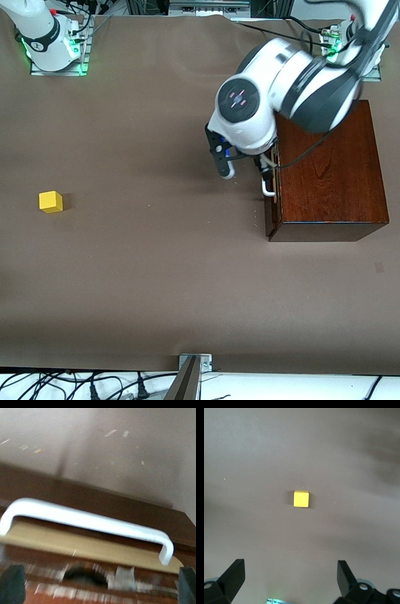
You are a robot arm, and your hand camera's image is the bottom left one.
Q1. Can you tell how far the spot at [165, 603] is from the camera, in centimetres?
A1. 22 cm

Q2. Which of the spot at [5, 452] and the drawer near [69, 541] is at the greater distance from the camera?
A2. the spot at [5, 452]

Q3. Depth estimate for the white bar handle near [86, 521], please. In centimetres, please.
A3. 24 cm

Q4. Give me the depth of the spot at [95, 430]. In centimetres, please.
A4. 36 cm

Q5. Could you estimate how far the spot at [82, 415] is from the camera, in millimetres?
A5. 346 mm

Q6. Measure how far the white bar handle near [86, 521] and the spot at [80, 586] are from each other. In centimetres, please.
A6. 5 cm

